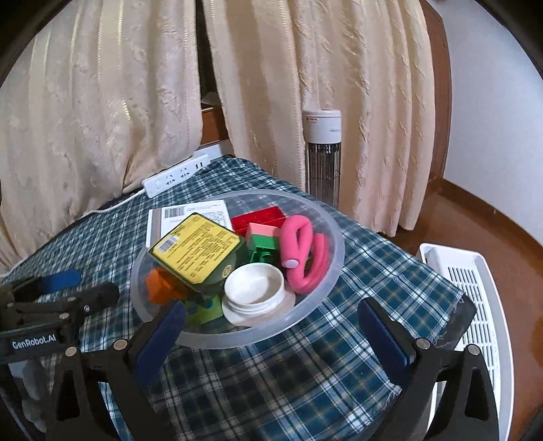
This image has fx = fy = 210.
Depth-wise, of the spot at pixel column 226, row 352 and the spot at pixel column 120, row 122, the nearer is the spot at pixel column 226, row 352.
Depth-wise, of the spot at pixel column 220, row 404 and the spot at pixel column 385, row 347, the nearer is the spot at pixel column 385, row 347.
Judging by eye, the spot at pixel column 421, row 213 is 145.7 cm from the camera.
Looking through the camera, the spot at pixel column 339, row 346 is about 14.0 cm away.
Measured point to point, the spot at pixel column 339, row 346 and the spot at pixel column 120, row 122 are 60.9 cm apart.
From the lens, the spot at pixel column 349, row 190 is about 84.8 cm away.
